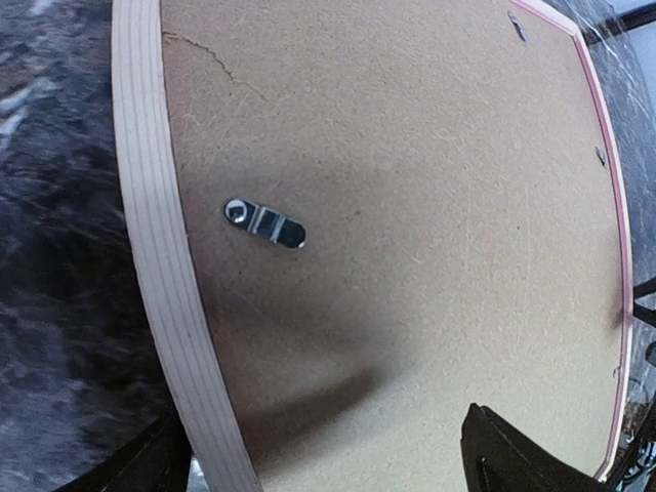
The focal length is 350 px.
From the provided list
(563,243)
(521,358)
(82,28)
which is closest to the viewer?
(82,28)

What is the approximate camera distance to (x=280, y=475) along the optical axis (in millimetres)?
102

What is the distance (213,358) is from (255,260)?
0.103ft

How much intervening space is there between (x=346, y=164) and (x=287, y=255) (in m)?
0.038

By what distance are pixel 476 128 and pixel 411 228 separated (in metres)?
0.066

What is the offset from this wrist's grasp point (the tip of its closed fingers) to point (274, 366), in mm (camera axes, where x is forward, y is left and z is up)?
(12, 16, 17)

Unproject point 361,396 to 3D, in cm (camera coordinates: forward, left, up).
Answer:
(11.7, -1.5, -5.3)

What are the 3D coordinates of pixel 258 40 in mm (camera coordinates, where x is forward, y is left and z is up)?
(107, 21, 72)

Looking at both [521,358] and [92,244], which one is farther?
[521,358]

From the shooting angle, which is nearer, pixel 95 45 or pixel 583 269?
pixel 95 45

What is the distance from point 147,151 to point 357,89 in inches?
3.09

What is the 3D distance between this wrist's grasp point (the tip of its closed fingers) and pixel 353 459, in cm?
3.5

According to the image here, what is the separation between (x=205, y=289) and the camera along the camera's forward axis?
0.319ft

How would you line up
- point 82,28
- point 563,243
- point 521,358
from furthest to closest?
point 563,243 → point 521,358 → point 82,28

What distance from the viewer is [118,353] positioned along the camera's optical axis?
3.52 inches

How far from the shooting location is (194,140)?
97 millimetres

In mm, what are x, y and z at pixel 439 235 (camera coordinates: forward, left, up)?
(134, -47, 5)

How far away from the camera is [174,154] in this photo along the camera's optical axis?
3.73 inches

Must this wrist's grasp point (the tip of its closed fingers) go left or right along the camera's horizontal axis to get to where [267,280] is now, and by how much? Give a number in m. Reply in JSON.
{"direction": "left", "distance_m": 0.018}

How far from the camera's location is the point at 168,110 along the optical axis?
3.69 inches

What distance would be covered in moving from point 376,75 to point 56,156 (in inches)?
4.65

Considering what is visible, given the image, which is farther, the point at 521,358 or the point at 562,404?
the point at 562,404

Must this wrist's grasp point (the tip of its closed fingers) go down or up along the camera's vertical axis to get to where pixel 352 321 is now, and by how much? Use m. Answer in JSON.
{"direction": "up", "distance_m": 0.029}

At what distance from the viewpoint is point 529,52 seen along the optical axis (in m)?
0.183

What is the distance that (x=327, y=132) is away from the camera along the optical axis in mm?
116

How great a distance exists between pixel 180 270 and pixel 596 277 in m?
0.263

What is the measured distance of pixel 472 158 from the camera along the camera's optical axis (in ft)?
0.478
